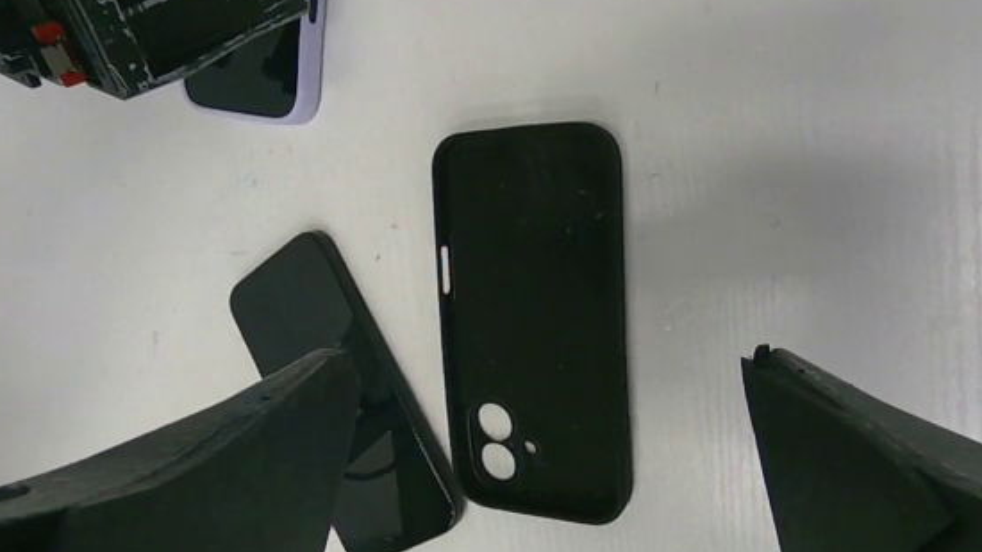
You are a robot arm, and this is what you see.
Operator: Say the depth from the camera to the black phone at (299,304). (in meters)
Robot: That's 0.316 meters.
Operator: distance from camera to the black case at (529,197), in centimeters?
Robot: Roughly 26.1 centimeters from the viewpoint.
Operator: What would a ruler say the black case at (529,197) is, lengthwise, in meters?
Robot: I'd say 0.151 meters.
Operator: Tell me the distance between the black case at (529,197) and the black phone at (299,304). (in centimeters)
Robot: Straight line: 12.8 centimeters.
